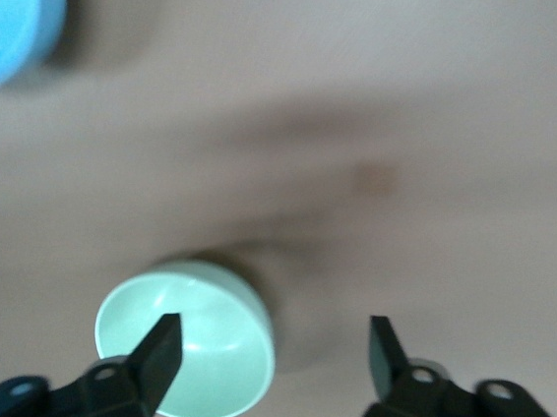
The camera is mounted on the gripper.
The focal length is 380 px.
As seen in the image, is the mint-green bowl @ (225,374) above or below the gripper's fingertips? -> below
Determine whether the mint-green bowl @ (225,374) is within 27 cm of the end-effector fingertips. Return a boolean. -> true
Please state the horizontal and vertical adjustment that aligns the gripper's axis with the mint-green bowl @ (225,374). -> 5.0 cm left, 10.4 cm down
